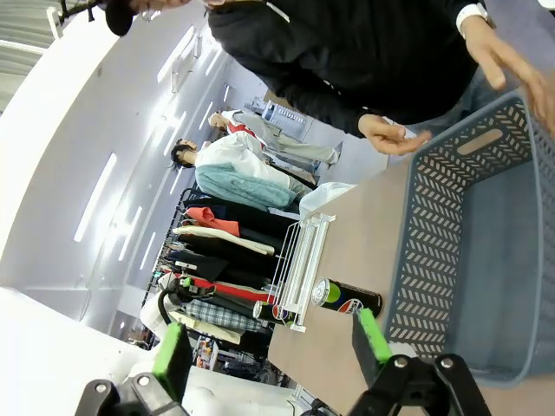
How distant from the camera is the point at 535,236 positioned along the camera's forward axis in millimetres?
314

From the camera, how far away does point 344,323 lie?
70.3 cm

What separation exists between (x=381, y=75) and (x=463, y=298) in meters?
0.474

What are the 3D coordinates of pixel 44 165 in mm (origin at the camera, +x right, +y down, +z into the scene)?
(-2069, -428, 2219)

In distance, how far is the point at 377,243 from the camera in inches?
27.55

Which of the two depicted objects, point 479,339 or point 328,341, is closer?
point 479,339

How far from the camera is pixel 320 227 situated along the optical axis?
1052 millimetres

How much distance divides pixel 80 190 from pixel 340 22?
10.655ft

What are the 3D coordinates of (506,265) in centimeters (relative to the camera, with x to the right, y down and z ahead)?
(31.5, 7.1, 34.9)

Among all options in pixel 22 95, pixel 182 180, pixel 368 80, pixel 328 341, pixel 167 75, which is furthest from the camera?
pixel 182 180

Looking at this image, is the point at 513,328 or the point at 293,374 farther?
the point at 293,374

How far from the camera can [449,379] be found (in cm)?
8.0

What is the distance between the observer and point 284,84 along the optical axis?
2.448 ft

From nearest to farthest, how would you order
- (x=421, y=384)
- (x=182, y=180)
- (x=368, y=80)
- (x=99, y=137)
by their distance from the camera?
(x=421, y=384), (x=368, y=80), (x=99, y=137), (x=182, y=180)

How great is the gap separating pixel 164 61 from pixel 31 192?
240.3 centimetres

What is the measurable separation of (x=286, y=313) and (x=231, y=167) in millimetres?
1521

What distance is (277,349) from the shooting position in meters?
1.033

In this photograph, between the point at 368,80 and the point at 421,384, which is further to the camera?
the point at 368,80

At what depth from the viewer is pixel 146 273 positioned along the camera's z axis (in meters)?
4.875

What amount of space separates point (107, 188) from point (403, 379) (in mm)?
3960

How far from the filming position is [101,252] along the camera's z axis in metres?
3.613

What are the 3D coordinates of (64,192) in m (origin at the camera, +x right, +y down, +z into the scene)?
(-2.128, -0.213, 2.625)

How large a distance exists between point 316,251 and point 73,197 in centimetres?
290.3
